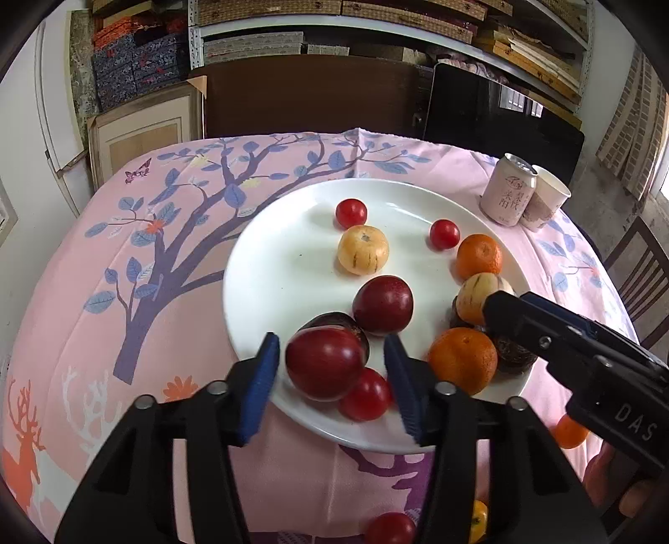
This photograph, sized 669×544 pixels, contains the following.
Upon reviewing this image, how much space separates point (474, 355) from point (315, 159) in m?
0.324

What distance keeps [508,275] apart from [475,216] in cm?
7.3

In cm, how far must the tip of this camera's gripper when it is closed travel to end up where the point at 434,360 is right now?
6.4

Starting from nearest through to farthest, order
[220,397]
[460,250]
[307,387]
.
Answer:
[220,397] < [307,387] < [460,250]

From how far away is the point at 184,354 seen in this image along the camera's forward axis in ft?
0.531

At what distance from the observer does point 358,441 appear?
109 millimetres

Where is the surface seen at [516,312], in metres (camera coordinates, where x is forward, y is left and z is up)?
(0.093, -0.083, -0.016)

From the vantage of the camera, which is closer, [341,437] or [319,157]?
[341,437]

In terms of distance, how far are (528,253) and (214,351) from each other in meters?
0.365

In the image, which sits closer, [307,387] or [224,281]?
[307,387]

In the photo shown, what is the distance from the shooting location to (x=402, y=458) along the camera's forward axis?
0.425 feet

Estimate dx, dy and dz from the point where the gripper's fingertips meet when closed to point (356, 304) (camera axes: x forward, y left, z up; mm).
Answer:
(32, -16, 17)

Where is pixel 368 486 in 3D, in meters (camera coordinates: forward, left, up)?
(0.116, -0.023, -0.128)

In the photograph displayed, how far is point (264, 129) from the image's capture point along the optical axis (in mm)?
868

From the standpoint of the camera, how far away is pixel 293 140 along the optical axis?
1.261 feet

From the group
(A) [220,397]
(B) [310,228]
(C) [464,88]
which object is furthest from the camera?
(C) [464,88]

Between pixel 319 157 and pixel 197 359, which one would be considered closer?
pixel 197 359

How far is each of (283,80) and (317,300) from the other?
0.935 metres

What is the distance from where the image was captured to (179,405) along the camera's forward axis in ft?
0.227

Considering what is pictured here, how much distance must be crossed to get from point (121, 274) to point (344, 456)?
10.24 inches

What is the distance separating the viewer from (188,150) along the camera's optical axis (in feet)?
1.187

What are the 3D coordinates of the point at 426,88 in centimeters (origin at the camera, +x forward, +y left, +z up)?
(75.9, -37.2, 72.9)

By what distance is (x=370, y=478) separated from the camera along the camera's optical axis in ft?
0.392

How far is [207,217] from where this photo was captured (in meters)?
0.257

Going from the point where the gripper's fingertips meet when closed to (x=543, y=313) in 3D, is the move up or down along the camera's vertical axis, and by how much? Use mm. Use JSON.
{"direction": "up", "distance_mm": 18}

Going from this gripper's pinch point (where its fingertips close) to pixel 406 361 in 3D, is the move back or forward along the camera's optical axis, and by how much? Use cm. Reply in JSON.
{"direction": "back", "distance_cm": 4.1}

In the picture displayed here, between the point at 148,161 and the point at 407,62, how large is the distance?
0.955 m
